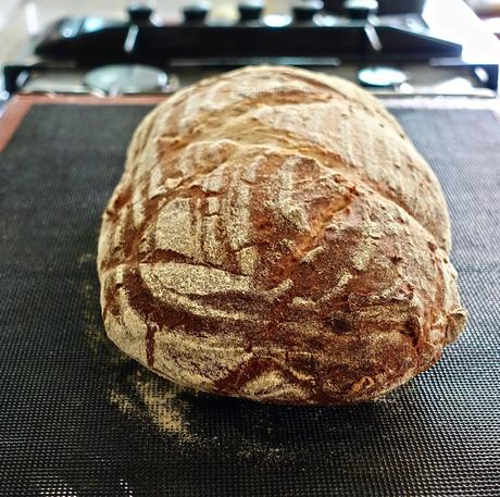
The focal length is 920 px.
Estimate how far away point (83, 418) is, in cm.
58.7
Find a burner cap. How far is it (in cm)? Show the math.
Location: (126, 78)
Opposite edges: (84, 78), (167, 79)
Apparent span = sqrt((167 - 84)^2 + (79 - 78)^2) = 83 px
True span ≈ 8.5 cm
Depth = focal length * true span / apparent span = 920 * 8.5 / 83 = 94.2 cm
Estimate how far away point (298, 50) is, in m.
0.98
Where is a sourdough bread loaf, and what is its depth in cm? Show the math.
Location: (277, 243)
Opposite edges: (121, 181), (463, 321)
Apparent span = sqrt((463 - 121)^2 + (321 - 181)^2) = 370 px
True span ≈ 23.2 cm
Depth = focal length * true span / apparent span = 920 * 23.2 / 370 = 57.7 cm
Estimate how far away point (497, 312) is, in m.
0.65
